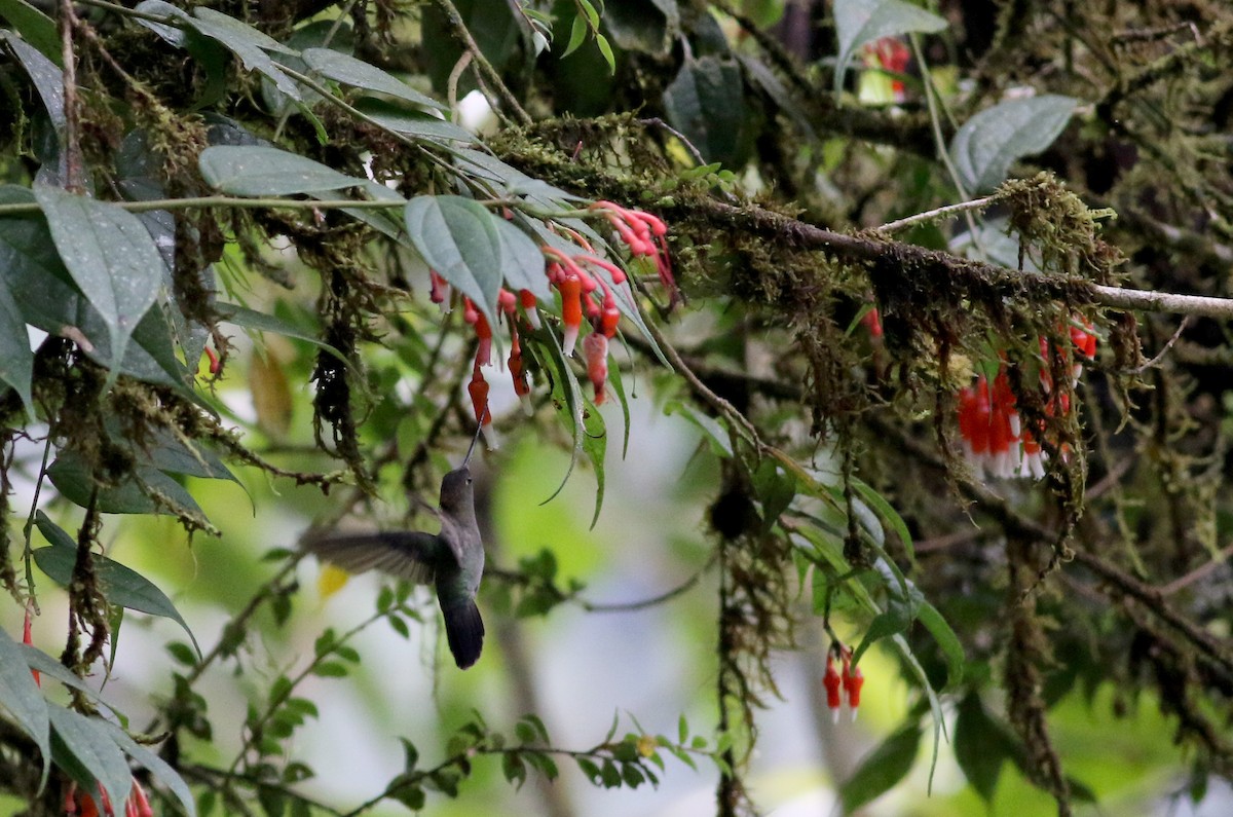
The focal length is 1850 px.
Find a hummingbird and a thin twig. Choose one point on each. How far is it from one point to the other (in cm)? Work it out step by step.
Hummingbird: at (427, 560), depth ≈ 106.7 cm
Thin twig: at (937, 214), depth ≈ 95.0 cm
Gap in the image plane ≈ 33.2 cm
Depth gap = 106.7 - 95.0 = 11.7 cm
Total distance = √(gap in the image plane² + depth gap²) = √(33.2² + 11.7²) = 35.2 cm
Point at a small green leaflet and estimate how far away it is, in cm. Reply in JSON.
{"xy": [107, 577], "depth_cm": 88.3}
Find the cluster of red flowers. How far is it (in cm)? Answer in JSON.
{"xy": [574, 305], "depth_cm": 79.9}
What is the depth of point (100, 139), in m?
0.879
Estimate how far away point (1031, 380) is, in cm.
100.1
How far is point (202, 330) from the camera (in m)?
0.884
